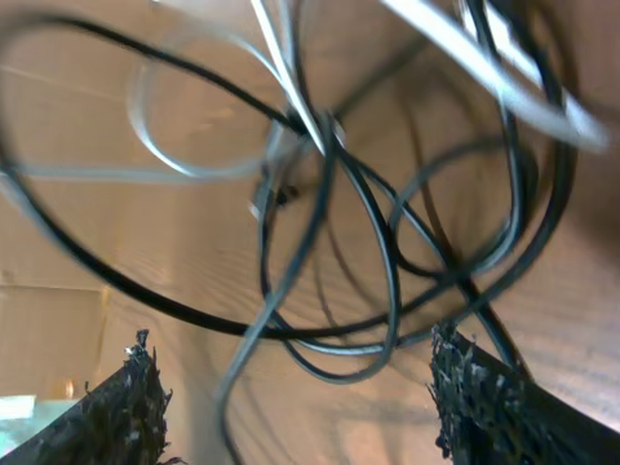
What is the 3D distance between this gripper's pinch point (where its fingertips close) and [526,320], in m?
0.104

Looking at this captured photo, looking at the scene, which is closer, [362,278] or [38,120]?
[362,278]

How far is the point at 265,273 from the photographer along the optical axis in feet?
1.013

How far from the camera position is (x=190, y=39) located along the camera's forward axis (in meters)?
0.566

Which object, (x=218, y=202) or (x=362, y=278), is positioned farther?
(x=218, y=202)

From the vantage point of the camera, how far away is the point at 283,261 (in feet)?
0.956

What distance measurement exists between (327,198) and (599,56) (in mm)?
149

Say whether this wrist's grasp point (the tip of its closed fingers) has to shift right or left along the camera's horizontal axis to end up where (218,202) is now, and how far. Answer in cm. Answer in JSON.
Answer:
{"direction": "left", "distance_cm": 8.2}

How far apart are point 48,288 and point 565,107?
2.660ft

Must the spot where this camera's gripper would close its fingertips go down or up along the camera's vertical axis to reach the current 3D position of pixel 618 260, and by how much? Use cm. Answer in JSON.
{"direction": "up", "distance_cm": 2.6}

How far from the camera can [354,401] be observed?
0.716 ft

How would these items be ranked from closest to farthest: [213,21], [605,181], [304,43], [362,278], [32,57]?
[605,181]
[362,278]
[304,43]
[213,21]
[32,57]

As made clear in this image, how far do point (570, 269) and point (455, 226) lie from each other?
49 millimetres

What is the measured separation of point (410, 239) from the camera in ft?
0.672

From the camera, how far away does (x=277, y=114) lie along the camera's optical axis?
0.331 metres

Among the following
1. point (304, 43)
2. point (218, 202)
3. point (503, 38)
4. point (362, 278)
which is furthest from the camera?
point (218, 202)

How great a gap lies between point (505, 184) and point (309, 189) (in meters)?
0.135

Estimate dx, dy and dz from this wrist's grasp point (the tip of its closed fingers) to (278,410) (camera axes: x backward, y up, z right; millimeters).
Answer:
(-176, -81, -14)

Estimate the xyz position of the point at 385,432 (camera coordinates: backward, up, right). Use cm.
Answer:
(-19.9, -9.4, 3.5)

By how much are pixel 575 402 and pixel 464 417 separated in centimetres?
9.6

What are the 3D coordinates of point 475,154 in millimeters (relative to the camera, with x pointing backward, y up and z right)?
(-183, 33, 70)

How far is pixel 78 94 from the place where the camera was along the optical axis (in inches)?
29.14

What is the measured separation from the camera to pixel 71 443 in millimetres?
62

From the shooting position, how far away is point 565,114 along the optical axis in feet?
0.510

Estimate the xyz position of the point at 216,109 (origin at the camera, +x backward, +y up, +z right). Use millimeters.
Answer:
(-445, 133, -101)

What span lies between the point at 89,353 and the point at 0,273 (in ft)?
0.690

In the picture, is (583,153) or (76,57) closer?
(583,153)
